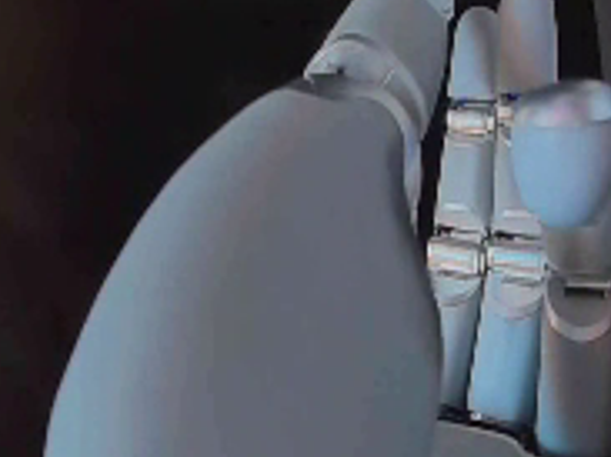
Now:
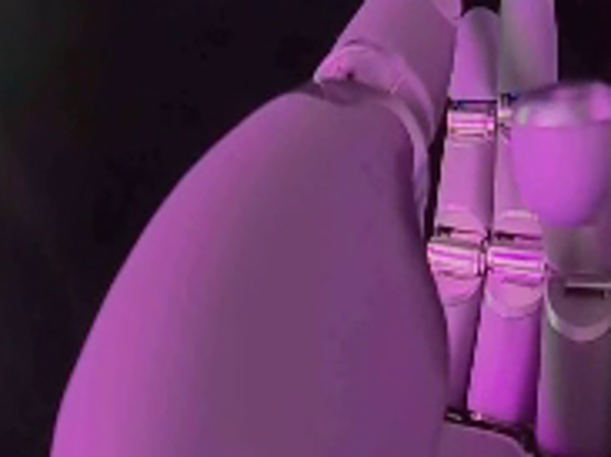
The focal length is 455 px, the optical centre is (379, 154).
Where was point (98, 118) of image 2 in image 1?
[84, 114]
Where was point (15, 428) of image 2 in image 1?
[19, 431]
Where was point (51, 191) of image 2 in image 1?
[41, 192]
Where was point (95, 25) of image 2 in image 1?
[75, 23]
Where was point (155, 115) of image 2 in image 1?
[139, 104]
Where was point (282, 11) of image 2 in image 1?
out of view
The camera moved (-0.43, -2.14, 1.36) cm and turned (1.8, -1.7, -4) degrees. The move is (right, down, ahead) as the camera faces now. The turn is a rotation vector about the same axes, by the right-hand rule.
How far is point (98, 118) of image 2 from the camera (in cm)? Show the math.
Same point in image 1: (84, 114)
Lens distortion: too large to triangulate
Depth ~ 81.6 cm
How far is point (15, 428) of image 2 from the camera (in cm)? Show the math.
Same point in image 1: (19, 431)
Lens distortion: too large to triangulate
Depth ~ 64.8 cm
